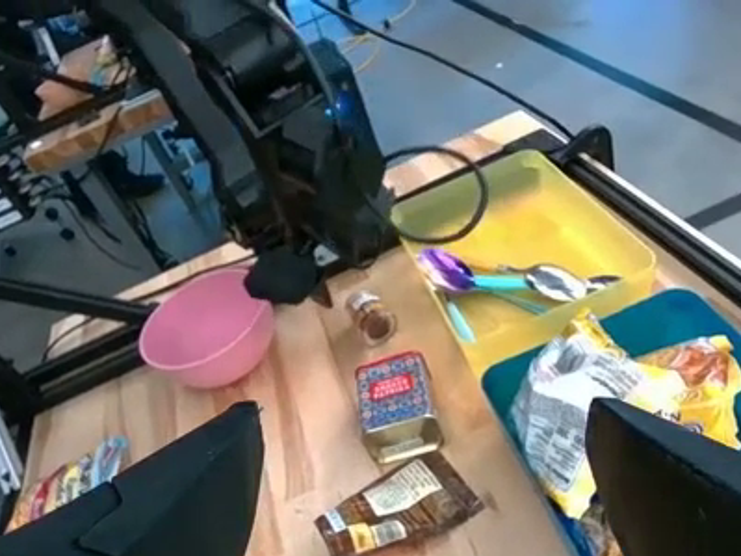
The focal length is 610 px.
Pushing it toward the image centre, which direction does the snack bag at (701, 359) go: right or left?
left
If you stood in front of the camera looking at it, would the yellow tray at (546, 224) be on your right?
no
